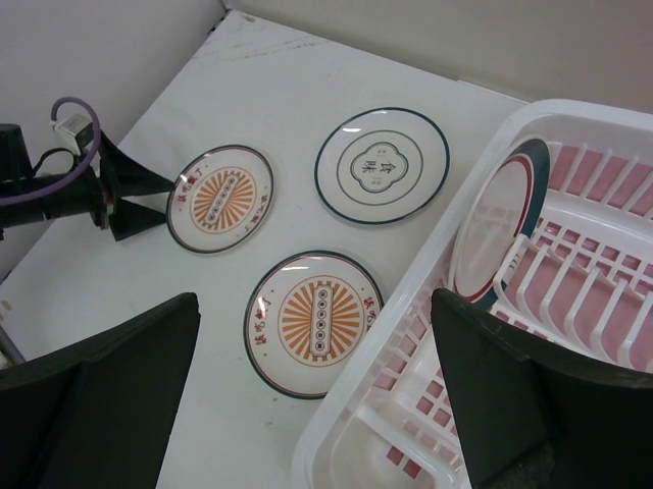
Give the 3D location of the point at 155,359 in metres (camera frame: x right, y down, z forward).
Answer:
(-0.048, 0.031, 0.111)

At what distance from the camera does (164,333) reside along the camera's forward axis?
4.64 inches

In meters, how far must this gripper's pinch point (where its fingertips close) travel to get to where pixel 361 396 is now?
0.214

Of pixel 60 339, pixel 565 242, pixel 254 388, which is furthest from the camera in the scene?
pixel 60 339

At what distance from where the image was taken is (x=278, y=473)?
0.447m

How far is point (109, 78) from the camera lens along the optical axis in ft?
2.352

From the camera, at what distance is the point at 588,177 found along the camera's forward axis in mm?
394

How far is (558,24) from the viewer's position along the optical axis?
41.7 cm

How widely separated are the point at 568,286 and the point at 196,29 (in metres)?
0.801

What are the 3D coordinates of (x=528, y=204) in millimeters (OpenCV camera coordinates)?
(202, -44, 406)

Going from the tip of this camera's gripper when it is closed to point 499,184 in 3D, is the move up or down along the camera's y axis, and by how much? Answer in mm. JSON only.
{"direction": "up", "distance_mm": 75}

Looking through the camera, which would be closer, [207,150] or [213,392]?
[213,392]

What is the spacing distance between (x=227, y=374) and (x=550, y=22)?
1.786 ft

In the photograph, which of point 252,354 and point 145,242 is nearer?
point 252,354

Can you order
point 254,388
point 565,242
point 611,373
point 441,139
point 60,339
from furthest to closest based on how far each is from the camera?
1. point 60,339
2. point 441,139
3. point 254,388
4. point 565,242
5. point 611,373

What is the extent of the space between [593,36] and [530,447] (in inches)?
18.78

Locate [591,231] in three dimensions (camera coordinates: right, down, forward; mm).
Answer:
(282, -17, 428)

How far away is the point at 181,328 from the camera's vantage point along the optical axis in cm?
13.0

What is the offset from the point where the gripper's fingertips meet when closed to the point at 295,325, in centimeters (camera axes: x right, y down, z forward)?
(-3.6, 7.7, 35.0)

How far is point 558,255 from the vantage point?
1.422ft

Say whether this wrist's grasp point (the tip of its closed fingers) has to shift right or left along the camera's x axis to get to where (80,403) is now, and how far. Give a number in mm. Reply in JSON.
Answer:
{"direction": "left", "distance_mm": 43}

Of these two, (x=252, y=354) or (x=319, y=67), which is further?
(x=319, y=67)

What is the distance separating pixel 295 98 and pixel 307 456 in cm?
52.1

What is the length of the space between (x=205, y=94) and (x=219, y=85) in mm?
30

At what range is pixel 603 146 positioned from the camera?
0.351m

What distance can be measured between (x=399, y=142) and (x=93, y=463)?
52.5 cm

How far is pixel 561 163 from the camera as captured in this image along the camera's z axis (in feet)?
1.293
